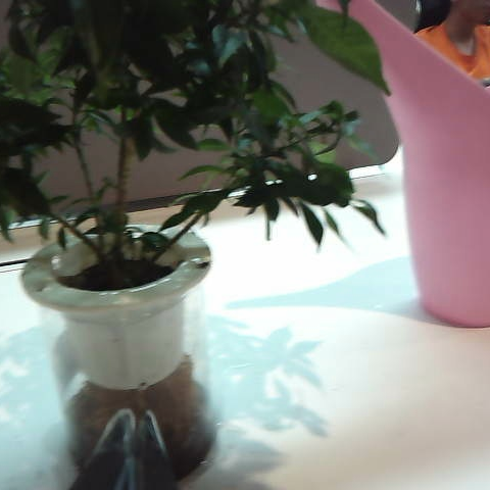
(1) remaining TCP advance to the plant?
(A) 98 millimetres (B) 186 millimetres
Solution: (A)
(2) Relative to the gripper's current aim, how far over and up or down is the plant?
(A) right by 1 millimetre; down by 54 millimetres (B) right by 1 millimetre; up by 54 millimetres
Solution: (B)
